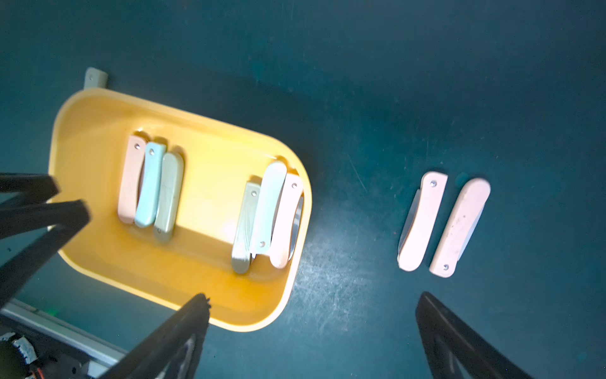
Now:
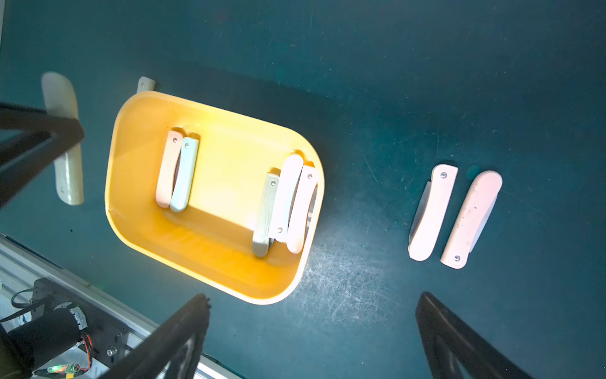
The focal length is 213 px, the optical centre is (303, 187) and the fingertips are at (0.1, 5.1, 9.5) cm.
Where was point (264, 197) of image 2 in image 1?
[243, 209]
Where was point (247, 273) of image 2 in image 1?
[225, 294]
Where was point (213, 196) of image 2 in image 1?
[185, 208]
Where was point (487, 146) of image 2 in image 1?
[475, 153]
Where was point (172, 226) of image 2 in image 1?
[137, 243]
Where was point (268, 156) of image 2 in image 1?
[248, 162]
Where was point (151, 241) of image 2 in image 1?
[110, 263]
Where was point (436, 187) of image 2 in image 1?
[426, 195]
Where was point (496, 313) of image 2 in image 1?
[481, 317]
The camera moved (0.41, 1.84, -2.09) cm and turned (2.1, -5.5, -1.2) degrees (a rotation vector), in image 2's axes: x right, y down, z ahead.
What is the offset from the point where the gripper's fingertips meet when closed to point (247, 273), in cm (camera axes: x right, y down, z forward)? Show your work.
Match in image 1: (225, 294)
Lens distortion: small
Corrected for the turn = (225, 294) rotated by (-2.1, 5.5, 1.2) degrees = (244, 299)
Disparity in y = 299 - 273 = 26 px
Pixels from centre = 299 - 187 = 112 px
Depth = (focal length * move down - pixels from centre * move ahead) / disparity = (213 * 1.84 - 112 * (-2.09)) / 26 = (391.92 - (-234.08)) / 26 = 626 / 26 = 24.1 cm
Right of the camera: about -6.4 cm
Down from the camera: about 9.1 cm
From the fingertips = (right, down, depth) - fingertips = (-6.4, 9.1, 24.1) - (0.1, 5.1, 9.5) = (-6.5, 4.0, 14.6) cm
Between the fingers? no
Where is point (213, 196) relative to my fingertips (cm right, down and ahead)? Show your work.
Match in image 1: (185, 208)
Lens distortion: small, but non-square pixels can throw off triangulation
Depth: about 28.8 cm
Right of the camera = (x - centre x) * depth / focal length = (213 - 303) * 28.8 / 213 = -12.2 cm
Down from the camera = (y - centre y) * depth / focal length = (196 - 187) * 28.8 / 213 = 1.2 cm
From the fingertips = (right, down, depth) - fingertips = (-12.2, 1.2, 28.8) - (0.1, 5.1, 9.5) = (-12.3, -3.9, 19.3) cm
Between the fingers? no
